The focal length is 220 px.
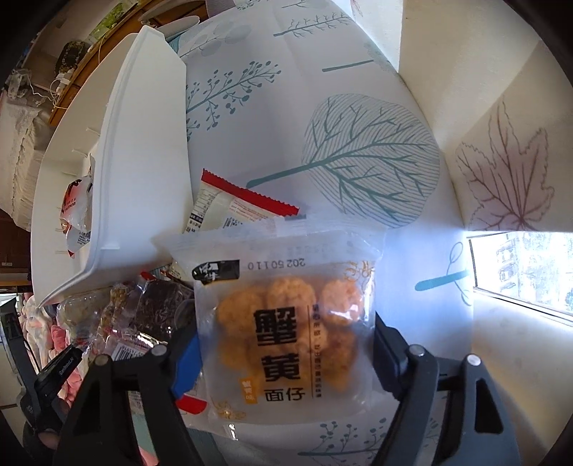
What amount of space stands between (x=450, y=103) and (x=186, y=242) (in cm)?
15.6

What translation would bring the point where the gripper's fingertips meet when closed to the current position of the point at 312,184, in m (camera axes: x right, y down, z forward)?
(0.014, -0.075, 0.001)

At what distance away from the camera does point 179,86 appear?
0.488ft

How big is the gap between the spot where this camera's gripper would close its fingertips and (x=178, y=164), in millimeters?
125

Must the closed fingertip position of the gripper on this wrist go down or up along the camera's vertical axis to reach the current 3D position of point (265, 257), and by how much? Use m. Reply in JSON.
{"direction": "up", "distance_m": 0.032}

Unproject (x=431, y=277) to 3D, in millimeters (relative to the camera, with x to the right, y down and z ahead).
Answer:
(85, 18, 109)

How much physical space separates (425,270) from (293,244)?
0.08 metres

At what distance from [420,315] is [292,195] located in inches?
4.28

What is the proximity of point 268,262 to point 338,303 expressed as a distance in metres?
0.03

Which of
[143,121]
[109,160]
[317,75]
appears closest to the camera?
[109,160]

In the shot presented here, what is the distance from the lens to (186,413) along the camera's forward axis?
0.501ft

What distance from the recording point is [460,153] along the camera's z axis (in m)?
0.09

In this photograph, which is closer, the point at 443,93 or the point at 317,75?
the point at 443,93

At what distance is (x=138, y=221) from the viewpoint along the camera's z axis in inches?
3.60

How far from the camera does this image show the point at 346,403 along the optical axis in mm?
84

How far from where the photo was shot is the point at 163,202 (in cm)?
11.4

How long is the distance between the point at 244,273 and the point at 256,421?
0.08m

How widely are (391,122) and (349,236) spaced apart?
92 millimetres

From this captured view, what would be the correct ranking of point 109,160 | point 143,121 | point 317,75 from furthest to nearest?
point 317,75 → point 143,121 → point 109,160

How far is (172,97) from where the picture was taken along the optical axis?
0.14m

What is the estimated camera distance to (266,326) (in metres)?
0.09

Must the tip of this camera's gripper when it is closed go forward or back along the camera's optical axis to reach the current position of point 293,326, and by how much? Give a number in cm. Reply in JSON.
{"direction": "back", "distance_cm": 4.2}

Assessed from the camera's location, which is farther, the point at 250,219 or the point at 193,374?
the point at 250,219

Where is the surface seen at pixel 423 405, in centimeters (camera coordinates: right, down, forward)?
(4.1, 4.7, 4.3)

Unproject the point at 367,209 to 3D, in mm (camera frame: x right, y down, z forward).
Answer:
(47, -22, 121)

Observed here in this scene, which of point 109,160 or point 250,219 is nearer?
point 109,160

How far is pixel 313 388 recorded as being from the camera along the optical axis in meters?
0.09
